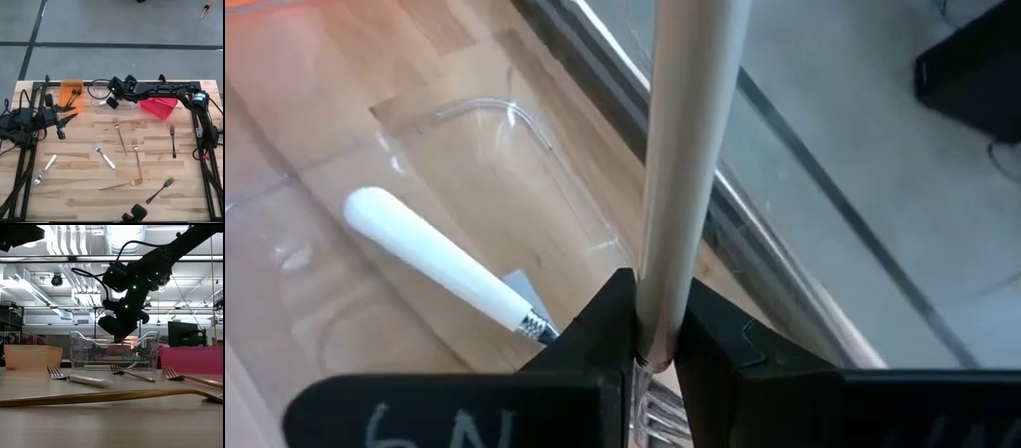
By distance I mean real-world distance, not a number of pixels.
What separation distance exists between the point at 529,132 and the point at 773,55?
162.2 cm

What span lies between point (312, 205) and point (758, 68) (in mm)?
1607

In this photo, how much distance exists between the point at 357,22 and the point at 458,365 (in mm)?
169

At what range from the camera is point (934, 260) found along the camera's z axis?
1.50 metres

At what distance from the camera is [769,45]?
1582mm

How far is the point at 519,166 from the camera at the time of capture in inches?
7.80

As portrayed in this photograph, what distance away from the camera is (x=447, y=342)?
165mm

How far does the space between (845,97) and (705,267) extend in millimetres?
1746

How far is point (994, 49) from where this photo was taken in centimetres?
152.7

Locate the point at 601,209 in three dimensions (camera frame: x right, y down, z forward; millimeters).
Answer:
(-9, -6, 205)

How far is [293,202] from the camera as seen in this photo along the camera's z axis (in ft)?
0.53

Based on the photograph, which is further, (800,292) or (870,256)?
(870,256)

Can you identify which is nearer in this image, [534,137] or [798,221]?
[534,137]

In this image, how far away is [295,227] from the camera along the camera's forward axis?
0.16m

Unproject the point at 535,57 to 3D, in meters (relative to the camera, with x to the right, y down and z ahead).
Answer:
(-0.046, -0.090, 0.221)

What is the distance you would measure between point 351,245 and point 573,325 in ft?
0.45

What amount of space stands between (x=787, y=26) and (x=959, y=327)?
131.2cm

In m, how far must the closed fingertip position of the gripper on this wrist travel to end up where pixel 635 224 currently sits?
0.10

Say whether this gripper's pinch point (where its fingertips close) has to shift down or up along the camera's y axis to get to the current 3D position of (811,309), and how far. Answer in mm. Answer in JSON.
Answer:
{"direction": "down", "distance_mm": 28}

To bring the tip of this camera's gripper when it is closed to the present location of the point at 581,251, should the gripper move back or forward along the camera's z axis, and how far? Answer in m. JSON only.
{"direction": "forward", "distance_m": 0.085}

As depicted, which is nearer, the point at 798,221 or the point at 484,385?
the point at 484,385

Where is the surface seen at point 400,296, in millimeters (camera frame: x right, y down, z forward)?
(-90, 31, 165)

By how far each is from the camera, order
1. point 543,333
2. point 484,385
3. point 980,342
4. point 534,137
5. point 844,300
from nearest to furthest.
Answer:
point 484,385
point 543,333
point 534,137
point 844,300
point 980,342

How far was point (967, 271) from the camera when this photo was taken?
1542 millimetres

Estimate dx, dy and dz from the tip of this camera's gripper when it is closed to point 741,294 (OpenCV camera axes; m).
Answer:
(0.055, 0.022, 0.108)

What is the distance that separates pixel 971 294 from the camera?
4.956ft

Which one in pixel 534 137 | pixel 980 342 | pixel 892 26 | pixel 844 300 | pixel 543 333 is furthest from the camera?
pixel 892 26
